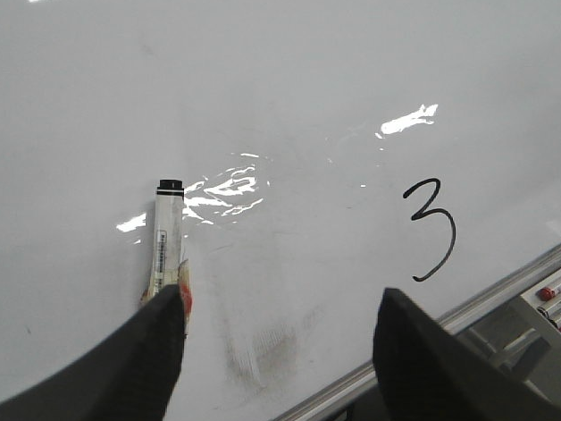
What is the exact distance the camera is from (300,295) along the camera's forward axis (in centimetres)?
31.4

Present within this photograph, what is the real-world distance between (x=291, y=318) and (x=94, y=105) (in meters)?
0.19

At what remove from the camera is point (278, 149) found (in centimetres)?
30.4

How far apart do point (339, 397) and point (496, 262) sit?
18.3 cm

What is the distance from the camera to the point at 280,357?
0.31 m

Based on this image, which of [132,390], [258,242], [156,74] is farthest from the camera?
[258,242]

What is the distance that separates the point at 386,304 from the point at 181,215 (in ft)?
0.57

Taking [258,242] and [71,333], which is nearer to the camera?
[71,333]

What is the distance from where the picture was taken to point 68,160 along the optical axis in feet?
0.83

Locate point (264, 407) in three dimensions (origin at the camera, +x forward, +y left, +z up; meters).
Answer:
(0.305, 0.011, -0.132)

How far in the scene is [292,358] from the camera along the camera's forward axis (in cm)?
31.3

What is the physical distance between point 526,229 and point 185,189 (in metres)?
0.31

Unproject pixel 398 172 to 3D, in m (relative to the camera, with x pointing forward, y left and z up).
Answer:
(0.345, -0.093, 0.030)

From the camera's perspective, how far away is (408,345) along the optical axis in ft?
0.30

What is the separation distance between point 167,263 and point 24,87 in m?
0.12

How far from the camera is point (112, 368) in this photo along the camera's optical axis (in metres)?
0.08

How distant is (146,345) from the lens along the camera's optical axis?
3.35 inches

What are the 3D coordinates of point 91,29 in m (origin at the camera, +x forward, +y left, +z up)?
(0.253, 0.109, 0.104)

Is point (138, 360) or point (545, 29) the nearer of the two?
point (138, 360)

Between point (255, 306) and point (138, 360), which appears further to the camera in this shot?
point (255, 306)

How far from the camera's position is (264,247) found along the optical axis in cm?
30.2

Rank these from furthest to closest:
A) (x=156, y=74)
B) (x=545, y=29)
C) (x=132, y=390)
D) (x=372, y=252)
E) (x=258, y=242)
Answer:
(x=545, y=29), (x=372, y=252), (x=258, y=242), (x=156, y=74), (x=132, y=390)

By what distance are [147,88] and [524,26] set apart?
336 mm
